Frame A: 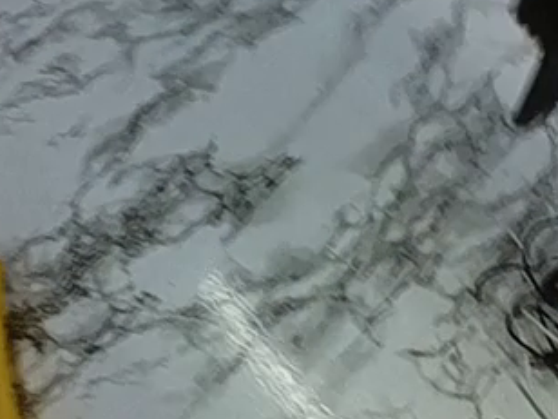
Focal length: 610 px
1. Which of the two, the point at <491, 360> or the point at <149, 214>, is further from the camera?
point at <149, 214>
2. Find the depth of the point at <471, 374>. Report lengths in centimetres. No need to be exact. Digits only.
31
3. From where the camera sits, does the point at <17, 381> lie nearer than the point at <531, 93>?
no
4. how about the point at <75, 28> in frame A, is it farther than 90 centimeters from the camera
no
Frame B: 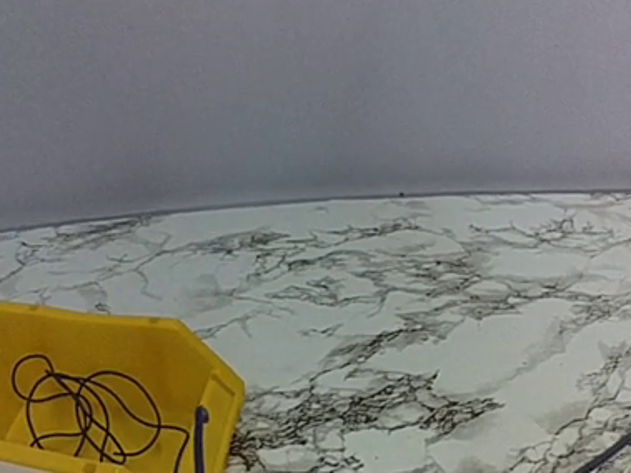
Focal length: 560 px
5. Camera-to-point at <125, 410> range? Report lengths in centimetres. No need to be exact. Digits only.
35
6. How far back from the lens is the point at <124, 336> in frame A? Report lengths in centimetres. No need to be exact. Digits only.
33
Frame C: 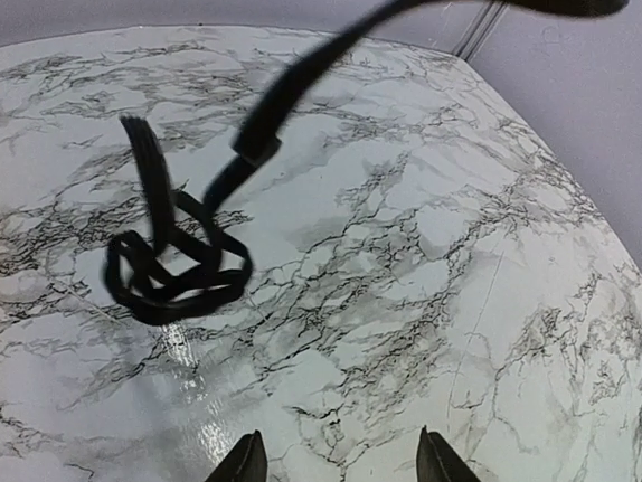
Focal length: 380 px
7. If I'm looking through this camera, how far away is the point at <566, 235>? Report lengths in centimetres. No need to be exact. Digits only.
41
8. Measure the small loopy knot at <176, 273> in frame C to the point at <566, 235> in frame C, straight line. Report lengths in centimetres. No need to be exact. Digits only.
44
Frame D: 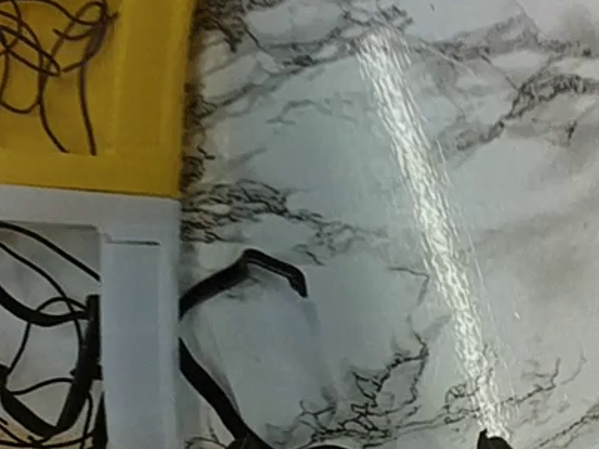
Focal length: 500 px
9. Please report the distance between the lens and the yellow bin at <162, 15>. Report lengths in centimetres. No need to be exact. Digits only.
17
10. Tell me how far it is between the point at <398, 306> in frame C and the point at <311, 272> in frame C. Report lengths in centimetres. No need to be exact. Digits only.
7
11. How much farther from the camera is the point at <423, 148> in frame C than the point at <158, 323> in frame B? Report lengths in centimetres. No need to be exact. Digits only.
6
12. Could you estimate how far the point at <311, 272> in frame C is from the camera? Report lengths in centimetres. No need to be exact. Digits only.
26
